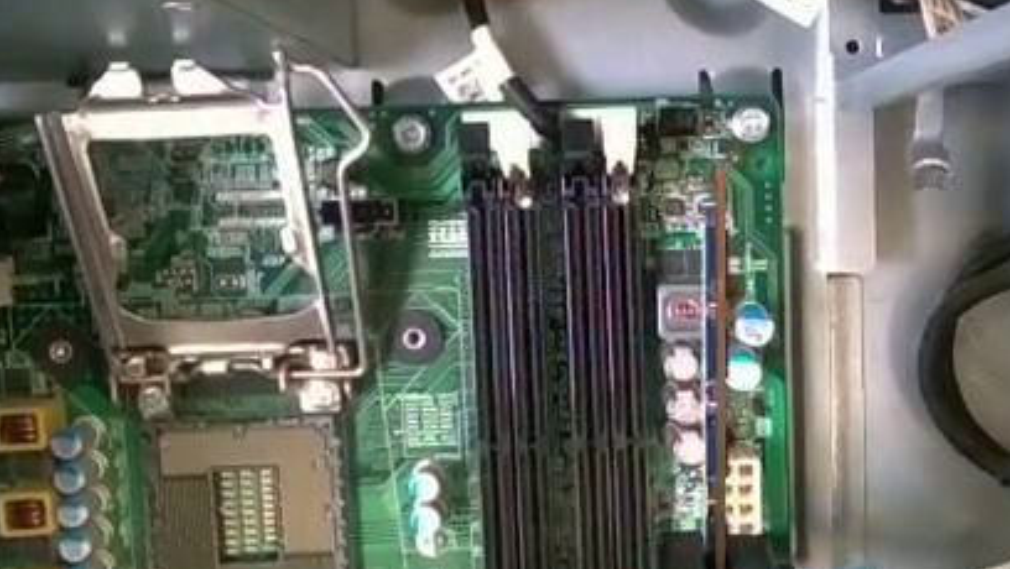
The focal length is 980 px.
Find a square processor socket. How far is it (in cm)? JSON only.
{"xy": [246, 535], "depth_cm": 21.0}
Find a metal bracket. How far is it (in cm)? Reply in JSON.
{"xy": [290, 347], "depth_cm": 20.3}
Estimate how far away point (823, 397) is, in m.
0.226
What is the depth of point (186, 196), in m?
0.205
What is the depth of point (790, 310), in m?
0.222
